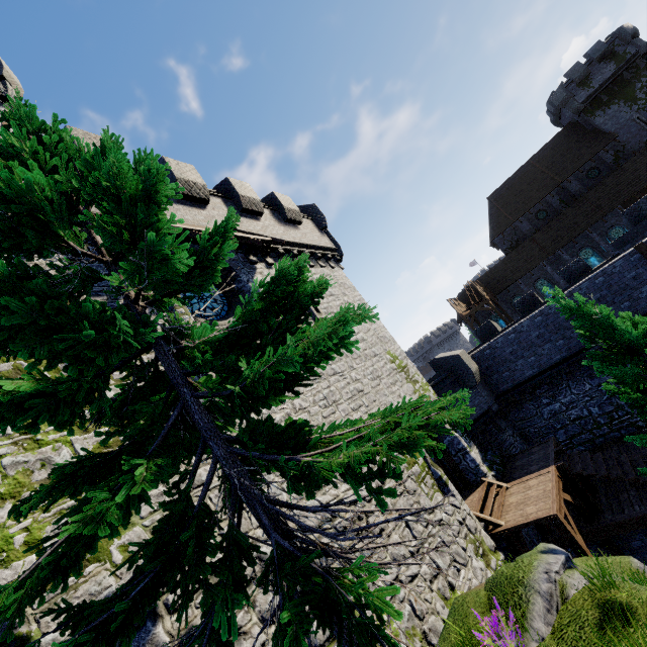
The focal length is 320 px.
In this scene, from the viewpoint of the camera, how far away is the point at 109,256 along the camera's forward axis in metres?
4.37

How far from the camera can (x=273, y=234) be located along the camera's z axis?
1519 centimetres

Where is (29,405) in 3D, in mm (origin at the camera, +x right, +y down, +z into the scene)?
(-2796, 784, 3080)

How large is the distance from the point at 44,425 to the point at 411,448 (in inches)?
257

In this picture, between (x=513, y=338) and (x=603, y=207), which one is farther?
(x=603, y=207)

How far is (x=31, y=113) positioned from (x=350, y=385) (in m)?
10.7

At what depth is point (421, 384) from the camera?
1611 centimetres

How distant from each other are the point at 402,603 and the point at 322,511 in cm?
572

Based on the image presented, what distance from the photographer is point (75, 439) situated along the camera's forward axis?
5883 millimetres

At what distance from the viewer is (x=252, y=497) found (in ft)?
11.5

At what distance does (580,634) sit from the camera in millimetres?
4254

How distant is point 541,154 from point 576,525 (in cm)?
4395

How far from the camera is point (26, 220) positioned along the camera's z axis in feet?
12.2

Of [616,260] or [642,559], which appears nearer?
[642,559]

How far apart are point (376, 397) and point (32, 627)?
10519mm

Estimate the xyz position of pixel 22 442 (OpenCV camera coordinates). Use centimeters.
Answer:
(-502, 198, 540)

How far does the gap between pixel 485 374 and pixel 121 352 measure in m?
18.9

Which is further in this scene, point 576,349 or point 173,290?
point 576,349

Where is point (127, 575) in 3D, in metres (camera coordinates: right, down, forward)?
(-3.09, 3.98, 5.11)

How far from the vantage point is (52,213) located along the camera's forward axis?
11.9ft

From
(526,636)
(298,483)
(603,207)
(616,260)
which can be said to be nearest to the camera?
(298,483)

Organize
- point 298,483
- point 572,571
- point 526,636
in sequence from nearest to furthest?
point 298,483 → point 526,636 → point 572,571

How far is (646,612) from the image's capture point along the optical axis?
13.2ft
